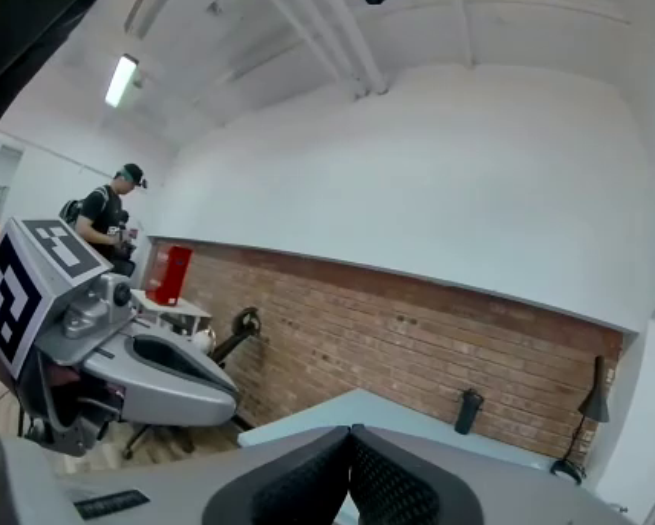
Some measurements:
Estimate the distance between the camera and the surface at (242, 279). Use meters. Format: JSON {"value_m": 1.93}
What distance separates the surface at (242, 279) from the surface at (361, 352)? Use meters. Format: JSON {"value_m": 1.22}
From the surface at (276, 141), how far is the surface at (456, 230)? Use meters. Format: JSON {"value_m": 1.74}
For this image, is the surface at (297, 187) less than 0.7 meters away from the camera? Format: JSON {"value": false}
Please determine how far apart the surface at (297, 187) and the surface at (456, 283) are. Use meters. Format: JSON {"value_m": 1.25}
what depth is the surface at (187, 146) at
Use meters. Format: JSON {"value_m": 3.53}
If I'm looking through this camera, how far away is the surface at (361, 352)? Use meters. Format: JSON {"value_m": 1.20}
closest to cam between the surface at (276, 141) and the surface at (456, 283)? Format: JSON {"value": "surface at (456, 283)"}
